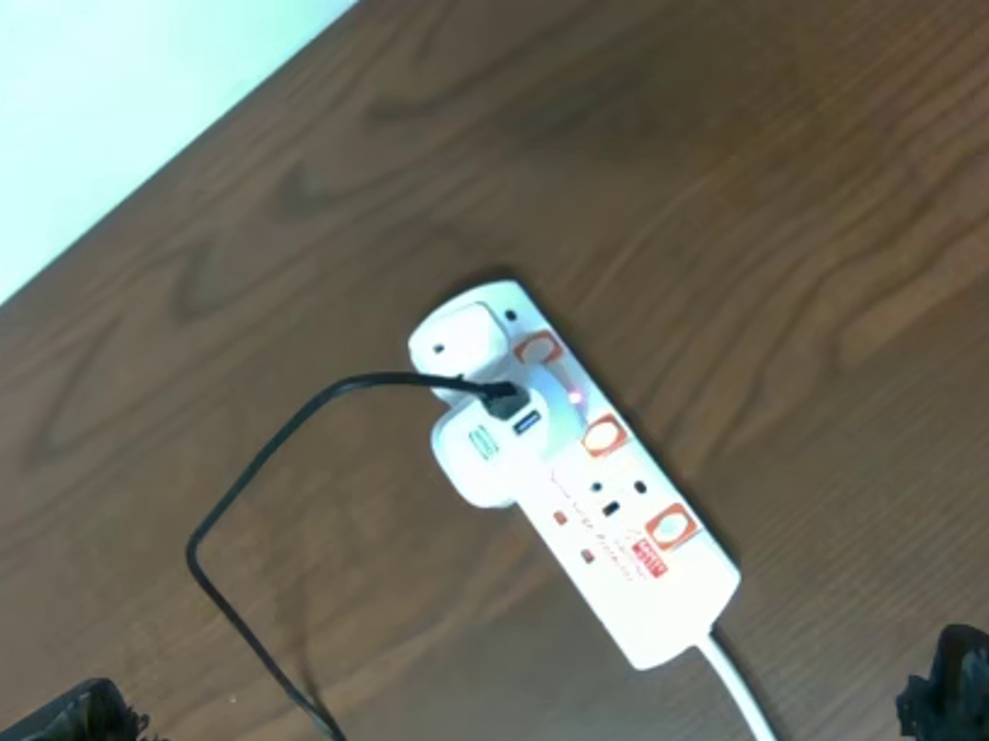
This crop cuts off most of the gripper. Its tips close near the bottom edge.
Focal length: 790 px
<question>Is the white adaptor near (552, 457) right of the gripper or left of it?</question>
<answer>Hmm, right.</answer>
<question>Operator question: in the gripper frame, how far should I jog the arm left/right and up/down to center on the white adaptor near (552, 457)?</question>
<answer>Go 22 millimetres to the right and 89 millimetres down.</answer>
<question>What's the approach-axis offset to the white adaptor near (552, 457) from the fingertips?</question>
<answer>Something like 253 millimetres.</answer>
